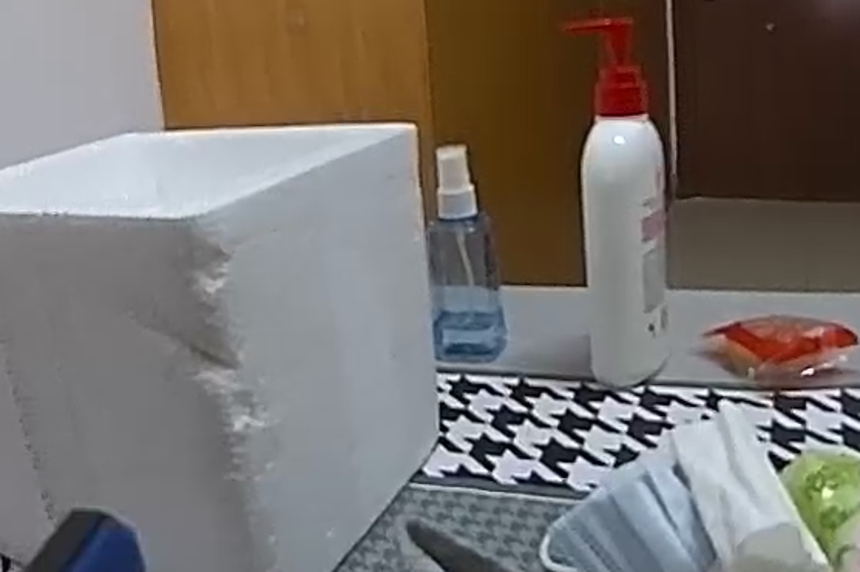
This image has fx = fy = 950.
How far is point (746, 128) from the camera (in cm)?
398.7
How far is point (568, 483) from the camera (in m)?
0.43
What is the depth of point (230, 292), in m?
0.29
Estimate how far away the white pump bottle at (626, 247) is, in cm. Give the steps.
Real span ≈ 20.3 cm
Edge pixels: (612, 16), (635, 384)
Apparent span = √((635 − 612)² + (384 − 16)²) = 369 px
Distance from the camera = focal length × real span / apparent span = 950 × 20.3 / 369 = 52.3 cm
